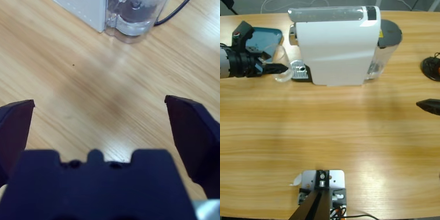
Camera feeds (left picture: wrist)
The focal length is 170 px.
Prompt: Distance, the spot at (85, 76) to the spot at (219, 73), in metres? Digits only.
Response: 0.230

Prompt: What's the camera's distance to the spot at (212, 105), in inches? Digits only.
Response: 11.9

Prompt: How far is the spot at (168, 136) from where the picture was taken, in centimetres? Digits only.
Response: 29.1

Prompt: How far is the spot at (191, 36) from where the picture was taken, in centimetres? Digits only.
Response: 31.6

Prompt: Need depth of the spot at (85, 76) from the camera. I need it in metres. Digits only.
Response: 0.294

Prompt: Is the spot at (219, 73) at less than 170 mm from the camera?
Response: no

